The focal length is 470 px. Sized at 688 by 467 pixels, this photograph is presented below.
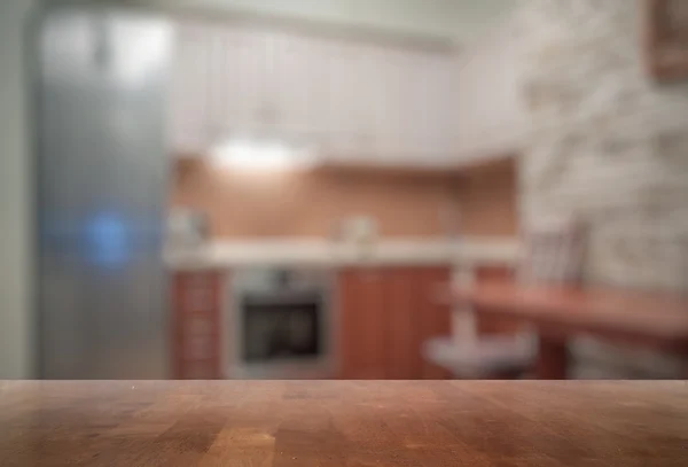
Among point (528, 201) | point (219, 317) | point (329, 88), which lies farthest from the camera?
point (329, 88)

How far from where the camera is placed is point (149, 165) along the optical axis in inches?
89.7

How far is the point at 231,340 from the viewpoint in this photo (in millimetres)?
2688

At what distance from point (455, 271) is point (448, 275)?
7cm

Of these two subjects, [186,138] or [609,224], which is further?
[186,138]

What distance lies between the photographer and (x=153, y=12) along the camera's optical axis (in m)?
2.87

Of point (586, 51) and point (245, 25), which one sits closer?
point (586, 51)

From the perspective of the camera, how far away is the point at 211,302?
2674 millimetres

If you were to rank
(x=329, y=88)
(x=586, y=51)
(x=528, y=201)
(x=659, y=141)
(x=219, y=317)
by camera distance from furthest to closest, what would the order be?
(x=329, y=88), (x=219, y=317), (x=528, y=201), (x=586, y=51), (x=659, y=141)

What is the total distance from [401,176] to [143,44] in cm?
209

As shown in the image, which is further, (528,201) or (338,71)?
(338,71)

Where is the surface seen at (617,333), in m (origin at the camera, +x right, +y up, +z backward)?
(0.59, -0.21, -1.01)

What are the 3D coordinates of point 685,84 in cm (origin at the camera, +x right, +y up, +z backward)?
(102, 44, -140)

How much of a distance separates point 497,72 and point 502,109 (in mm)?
255

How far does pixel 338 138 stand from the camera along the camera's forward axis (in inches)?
129

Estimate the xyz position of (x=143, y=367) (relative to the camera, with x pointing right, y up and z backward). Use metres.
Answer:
(-0.97, -0.65, -2.27)

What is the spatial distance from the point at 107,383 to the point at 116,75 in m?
2.37

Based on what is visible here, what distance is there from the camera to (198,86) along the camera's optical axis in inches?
116

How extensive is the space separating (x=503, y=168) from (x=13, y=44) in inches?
115

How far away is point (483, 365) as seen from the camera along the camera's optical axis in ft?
6.06

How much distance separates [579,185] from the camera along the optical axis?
1.82 meters

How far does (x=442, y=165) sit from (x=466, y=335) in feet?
4.17

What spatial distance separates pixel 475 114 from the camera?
10.8ft
